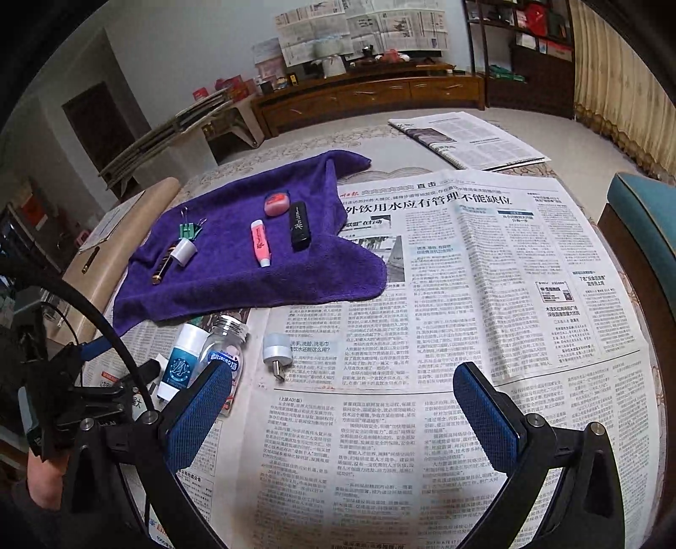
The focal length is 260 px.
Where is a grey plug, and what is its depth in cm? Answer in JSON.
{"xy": [278, 355], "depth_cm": 18.8}
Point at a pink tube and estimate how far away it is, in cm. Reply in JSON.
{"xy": [261, 250], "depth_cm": 27.3}
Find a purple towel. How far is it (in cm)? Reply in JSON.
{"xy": [224, 277], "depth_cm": 23.0}
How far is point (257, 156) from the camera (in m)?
0.520
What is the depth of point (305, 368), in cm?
19.9
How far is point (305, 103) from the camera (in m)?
1.635
